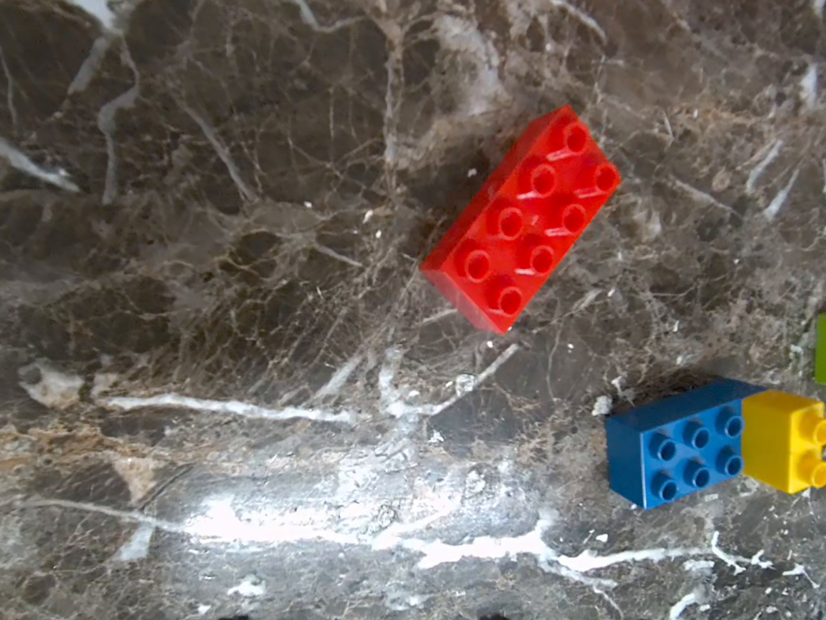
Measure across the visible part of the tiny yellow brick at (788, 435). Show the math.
True size ≈ 3.5 cm
Endpoints: (788, 393), (788, 492)
Size in the image = 492 - 393 = 99 px
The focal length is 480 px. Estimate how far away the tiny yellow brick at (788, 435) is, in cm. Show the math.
Distance from the camera = focal length * true size / size in the image = 480 * 3.5 / 99 = 17.0 cm
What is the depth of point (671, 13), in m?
0.17
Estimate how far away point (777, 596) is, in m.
0.25
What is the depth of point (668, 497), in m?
0.19
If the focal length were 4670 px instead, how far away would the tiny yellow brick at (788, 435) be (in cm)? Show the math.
Distance from the camera = focal length * true size / size in the image = 4670 * 3.5 / 99 = 165.1 cm
